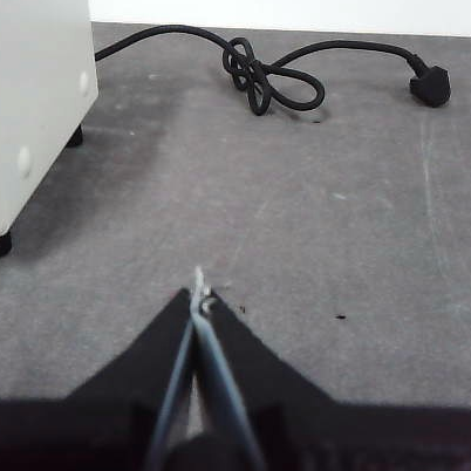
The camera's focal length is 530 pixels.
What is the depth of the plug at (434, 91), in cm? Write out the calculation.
Real size ≈ 3.5 cm
Edge pixels: (423, 72), (442, 103)
Size in pixels = √((442 - 423)² + (103 - 72)²) = 36 px
Distance = focal length × real size / size in pixels = 530 × 3.5 / 36 = 51.5 cm
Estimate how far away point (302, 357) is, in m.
0.265
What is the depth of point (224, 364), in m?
0.090
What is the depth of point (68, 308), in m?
0.291
